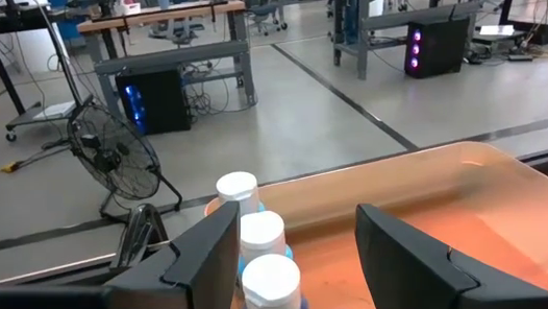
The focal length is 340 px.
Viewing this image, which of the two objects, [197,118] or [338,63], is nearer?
[197,118]

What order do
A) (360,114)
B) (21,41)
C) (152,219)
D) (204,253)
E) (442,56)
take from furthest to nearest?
(21,41), (442,56), (360,114), (152,219), (204,253)

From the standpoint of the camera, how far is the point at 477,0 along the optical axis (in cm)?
328.5

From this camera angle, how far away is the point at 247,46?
9.272 feet

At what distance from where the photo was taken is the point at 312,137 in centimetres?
237.3

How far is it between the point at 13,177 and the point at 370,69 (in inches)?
128.36

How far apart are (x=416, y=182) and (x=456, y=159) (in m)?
0.041

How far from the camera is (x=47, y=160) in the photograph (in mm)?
2410

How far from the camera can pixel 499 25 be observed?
3670mm

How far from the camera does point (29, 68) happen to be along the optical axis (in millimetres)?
3704

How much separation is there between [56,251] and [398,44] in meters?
3.371

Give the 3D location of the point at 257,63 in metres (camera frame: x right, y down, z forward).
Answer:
(-0.203, -1.125, 4.204)

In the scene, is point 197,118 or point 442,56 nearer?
point 197,118

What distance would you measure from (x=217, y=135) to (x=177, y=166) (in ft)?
1.545

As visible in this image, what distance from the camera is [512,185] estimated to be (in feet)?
0.909

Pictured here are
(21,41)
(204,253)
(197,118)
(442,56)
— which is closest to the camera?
(204,253)

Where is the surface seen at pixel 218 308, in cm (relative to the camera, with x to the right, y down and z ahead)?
(-1.3, 3.7, 7.9)

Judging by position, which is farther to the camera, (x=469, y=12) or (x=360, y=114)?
(x=469, y=12)

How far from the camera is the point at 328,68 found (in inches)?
146.63

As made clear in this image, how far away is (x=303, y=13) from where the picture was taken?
5.871 meters

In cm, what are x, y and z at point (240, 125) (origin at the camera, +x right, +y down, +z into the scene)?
(-26.8, -22.4, 266.2)

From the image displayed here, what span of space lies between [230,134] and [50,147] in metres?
1.427

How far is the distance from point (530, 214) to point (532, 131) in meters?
2.406
